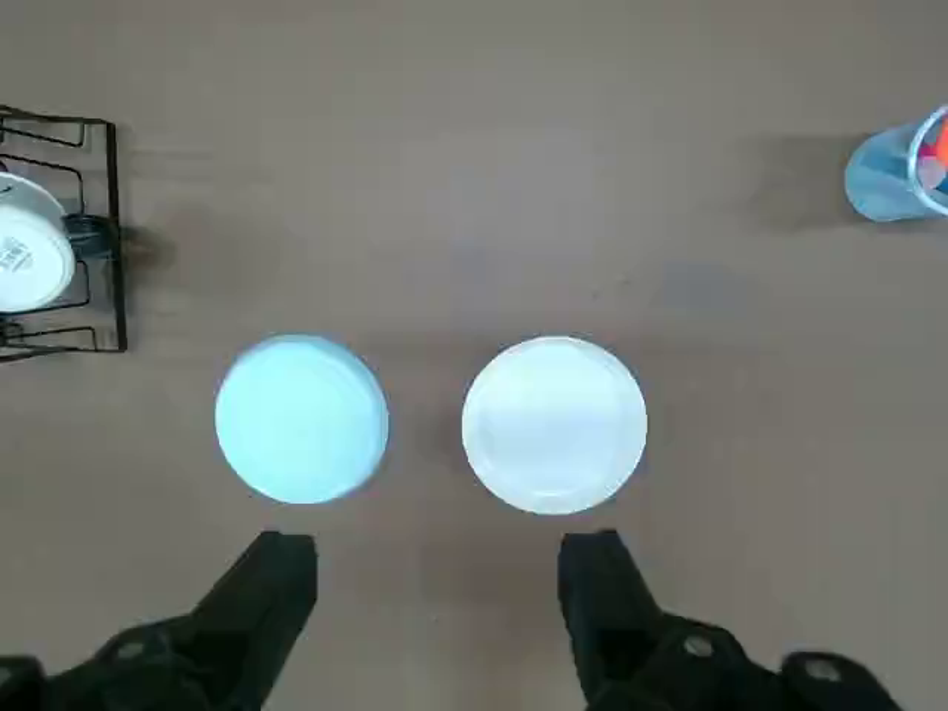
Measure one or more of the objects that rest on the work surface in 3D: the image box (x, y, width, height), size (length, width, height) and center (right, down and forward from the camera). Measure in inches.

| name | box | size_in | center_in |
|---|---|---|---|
| light blue cup | [215, 335, 173, 169] | [6.8, 6.7, 1.5] | [-6.9, 2.7, 23.0] |
| white plate | [462, 336, 185, 178] | [7.1, 7.0, 0.6] | [3.2, 2.8, 23.0] |

